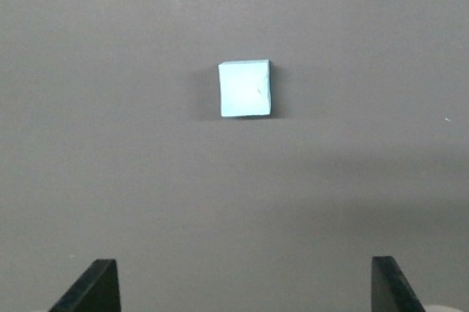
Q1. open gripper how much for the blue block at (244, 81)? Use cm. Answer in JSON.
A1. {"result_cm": 5.7}

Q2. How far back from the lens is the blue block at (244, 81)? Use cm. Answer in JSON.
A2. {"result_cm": 50.9}

